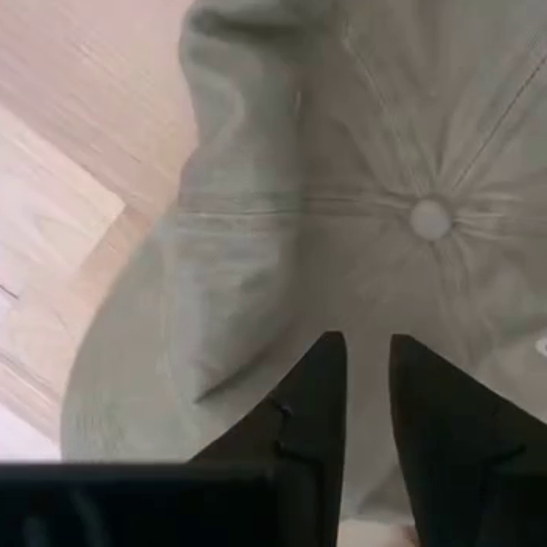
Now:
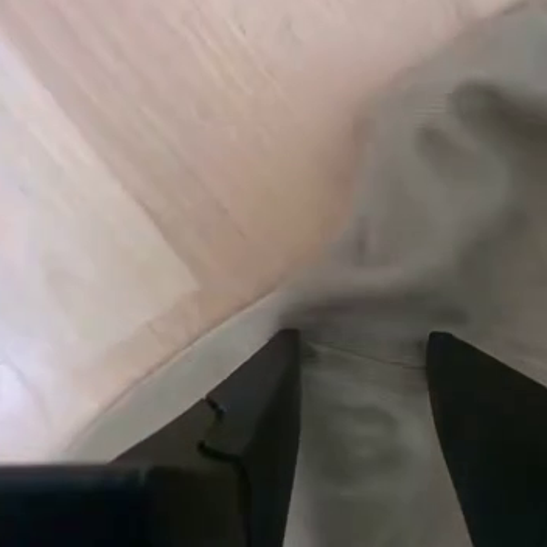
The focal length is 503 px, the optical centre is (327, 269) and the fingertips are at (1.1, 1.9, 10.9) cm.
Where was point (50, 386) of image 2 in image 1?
[57, 298]
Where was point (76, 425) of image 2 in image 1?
[81, 322]
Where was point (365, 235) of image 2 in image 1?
[202, 130]
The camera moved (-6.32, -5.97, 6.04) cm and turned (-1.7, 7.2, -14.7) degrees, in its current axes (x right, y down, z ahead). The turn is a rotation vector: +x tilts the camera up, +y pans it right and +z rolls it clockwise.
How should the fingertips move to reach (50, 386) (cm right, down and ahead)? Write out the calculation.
Same point in image 1: (57, 298)
Lens distortion: small
With the camera's turn undone = (57, 298) rotated by (1.7, -7.2, 14.7) degrees = (-27, 201)
Disparity in y = 201 - 386 = -185 px
Pixels from centre = 201 - 269 = -68 px
Depth = (focal length * move down - pixels from centre * move ahead) / disparity = (503 * (-5.97) - (-68) * 6.04) / (-185) = (-3002.91 - (-410.72)) / (-185) = -2592.19 / (-185) = 14.0 cm
Right of the camera = (x - centre x) * depth / focal length = (50 - 327) * 14.0 / 503 = -7.7 cm
Down from the camera = (y - centre y) * depth / focal length = (386 - 269) * 14.0 / 503 = 3.3 cm
Offset = (right, down, depth) - fingertips = (-7.7, 3.3, 14.0) - (1.1, 1.9, 10.9) = (-8.8, 1.4, 3.1) cm
Would closing now pinch that exact spot? no
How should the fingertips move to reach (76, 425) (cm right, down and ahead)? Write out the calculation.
Same point in image 1: (81, 322)
Lens distortion: small
With the camera's turn undone = (81, 322) rotated by (1.7, -7.2, 14.7) degrees = (-6, 233)
Disparity in y = 233 - 425 = -192 px
Pixels from centre = 233 - 269 = -36 px
Depth = (focal length * move down - pixels from centre * move ahead) / disparity = (503 * (-5.97) - (-36) * 6.04) / (-192) = (-3002.91 - (-217.44)) / (-192) = -2785.47 / (-192) = 14.5 cm
Right of the camera = (x - centre x) * depth / focal length = (76 - 327) * 14.5 / 503 = -7.2 cm
Down from the camera = (y - centre y) * depth / focal length = (425 - 269) * 14.5 / 503 = 4.5 cm
Offset = (right, down, depth) - fingertips = (-7.2, 4.5, 14.5) - (1.1, 1.9, 10.9) = (-8.3, 2.6, 3.6) cm
Would closing now pinch that exact spot? no
